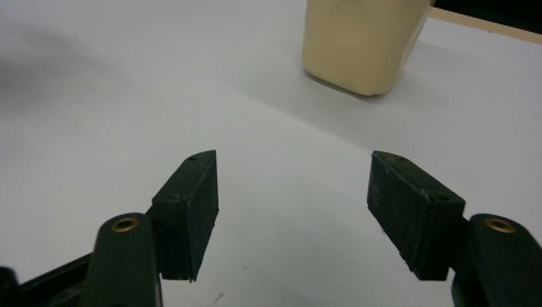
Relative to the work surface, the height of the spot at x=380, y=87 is 16 mm.
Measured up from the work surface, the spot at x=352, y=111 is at 0 mm.
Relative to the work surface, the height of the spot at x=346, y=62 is 31 mm.
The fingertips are 65 mm off the work surface.
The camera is 156 mm above the work surface.
